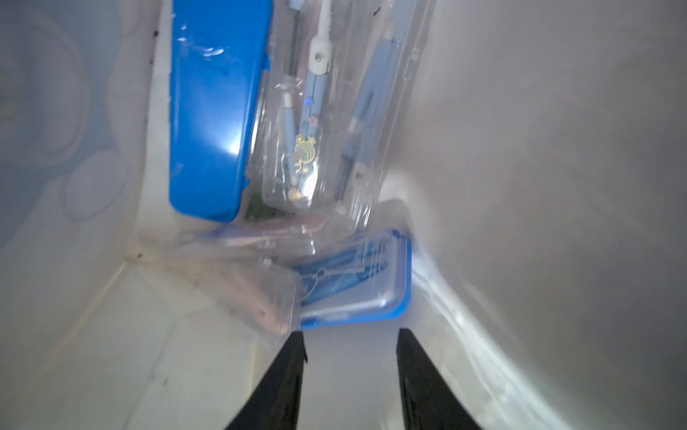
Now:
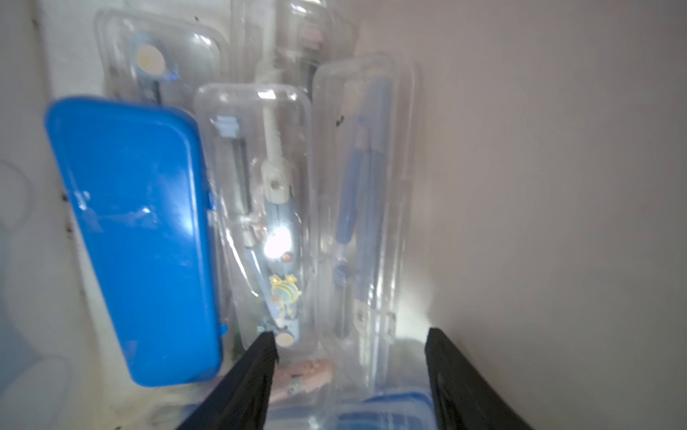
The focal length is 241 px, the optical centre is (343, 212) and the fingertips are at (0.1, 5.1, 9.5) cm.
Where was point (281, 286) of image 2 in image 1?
[303, 145]
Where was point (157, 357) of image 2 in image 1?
[195, 185]
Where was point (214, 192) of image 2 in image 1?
[272, 54]
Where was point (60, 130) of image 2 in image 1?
out of view
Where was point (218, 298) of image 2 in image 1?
[251, 145]
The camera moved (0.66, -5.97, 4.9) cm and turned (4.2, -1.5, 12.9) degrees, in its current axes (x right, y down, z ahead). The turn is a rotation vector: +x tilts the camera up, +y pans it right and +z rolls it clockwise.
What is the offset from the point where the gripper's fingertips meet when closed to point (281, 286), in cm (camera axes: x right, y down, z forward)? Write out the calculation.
Same point in image 1: (303, 145)
Lens distortion: small, but non-square pixels can throw off triangulation
Depth by eye ~ 13.0 cm
Right of the camera ~ -3.4 cm
Down from the camera ~ 3.7 cm
From the fingertips = (right, down, depth) - fingertips = (-3.4, 3.7, 13.0) - (0.1, 5.1, 9.5) = (-3.5, -1.4, 3.5) cm
Between the fingers? no
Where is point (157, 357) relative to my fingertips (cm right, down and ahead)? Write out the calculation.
Same point in image 1: (195, 185)
Lens distortion: small, but non-square pixels can throw off triangulation
Depth by eye ~ 13.1 cm
Right of the camera ~ -10.2 cm
Down from the camera ~ 7.3 cm
From the fingertips = (right, down, depth) - fingertips = (-10.2, 7.3, 13.1) - (0.1, 5.1, 9.5) = (-10.3, 2.2, 3.6) cm
Between the fingers? no
